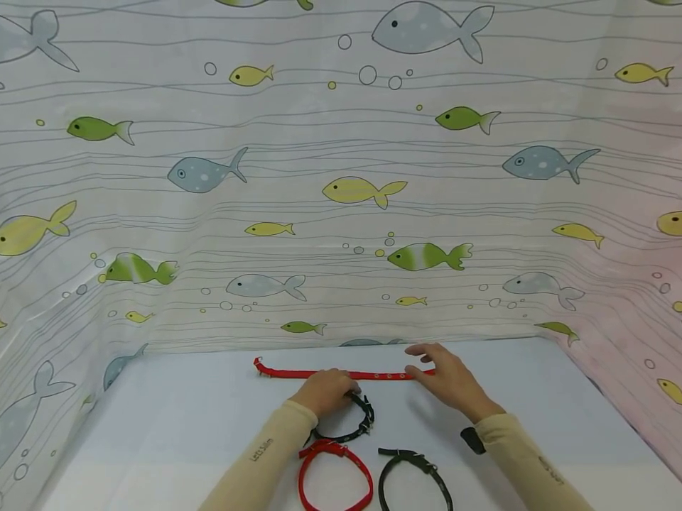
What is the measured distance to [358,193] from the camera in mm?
594

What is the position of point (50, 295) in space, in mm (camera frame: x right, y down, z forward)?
(-445, 69, 493)

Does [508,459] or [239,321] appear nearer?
[508,459]

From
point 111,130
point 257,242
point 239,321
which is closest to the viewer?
point 111,130

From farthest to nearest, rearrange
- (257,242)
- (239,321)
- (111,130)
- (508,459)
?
(239,321)
(257,242)
(111,130)
(508,459)

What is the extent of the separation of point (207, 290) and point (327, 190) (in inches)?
13.53

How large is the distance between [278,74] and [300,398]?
560mm

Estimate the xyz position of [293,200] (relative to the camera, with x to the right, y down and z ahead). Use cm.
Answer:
(-8.5, -10.9, 59.0)

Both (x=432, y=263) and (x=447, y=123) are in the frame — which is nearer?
(x=447, y=123)

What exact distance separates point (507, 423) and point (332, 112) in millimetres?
557

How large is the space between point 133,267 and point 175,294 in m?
0.10

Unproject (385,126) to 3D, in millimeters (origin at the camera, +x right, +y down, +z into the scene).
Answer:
(71, -231, 540)

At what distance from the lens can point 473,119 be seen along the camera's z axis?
54.7 cm

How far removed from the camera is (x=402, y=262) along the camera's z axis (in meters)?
0.68

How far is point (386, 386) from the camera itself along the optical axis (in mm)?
692

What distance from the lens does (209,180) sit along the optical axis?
0.53 meters

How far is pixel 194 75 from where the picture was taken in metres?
0.45

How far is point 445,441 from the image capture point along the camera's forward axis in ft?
1.94

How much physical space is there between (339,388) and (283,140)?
47.6cm

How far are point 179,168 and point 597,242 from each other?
0.74 metres

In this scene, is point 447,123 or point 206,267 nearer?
point 447,123

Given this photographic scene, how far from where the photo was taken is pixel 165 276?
0.61m

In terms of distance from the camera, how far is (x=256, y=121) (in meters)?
0.50
